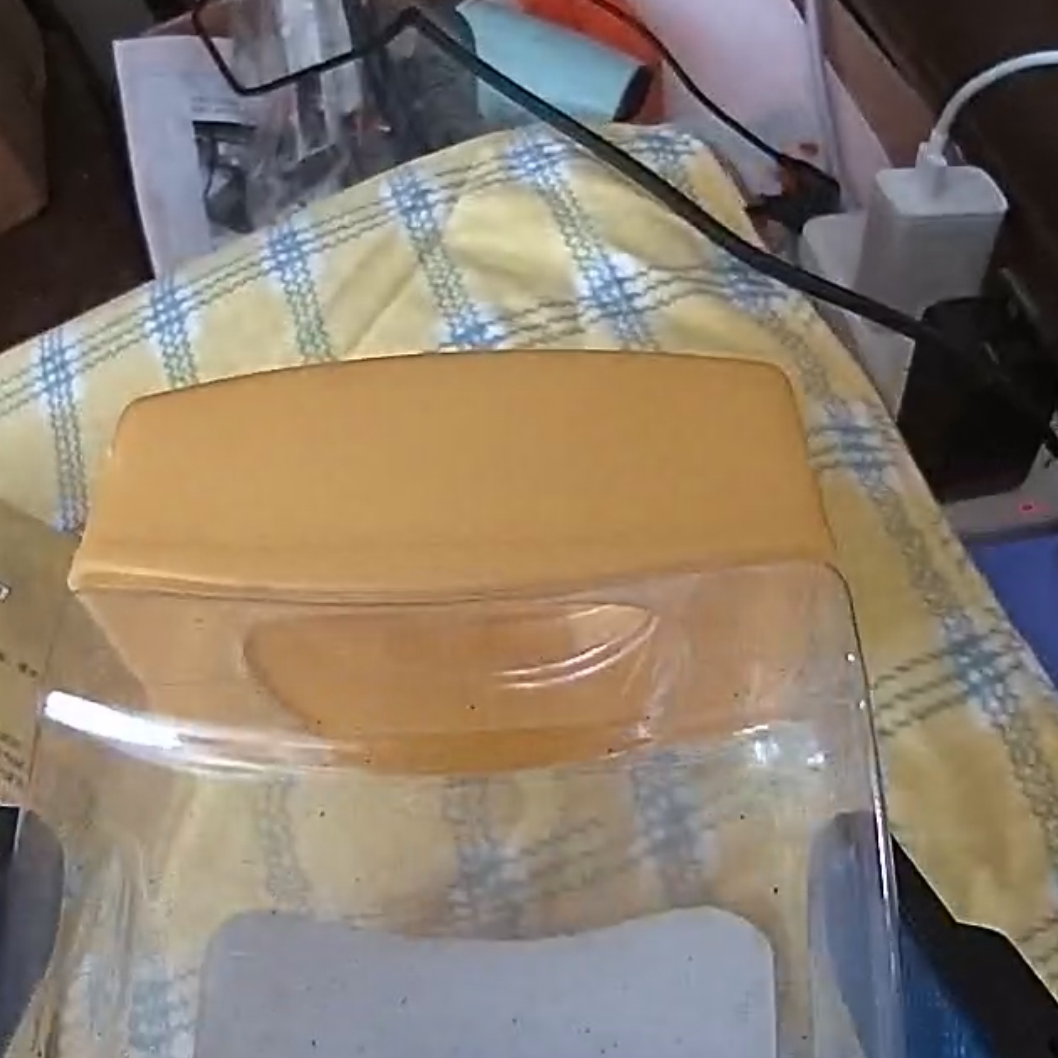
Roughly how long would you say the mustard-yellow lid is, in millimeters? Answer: Approximately 84 millimeters
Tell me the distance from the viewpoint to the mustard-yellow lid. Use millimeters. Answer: Approximately 114 millimeters
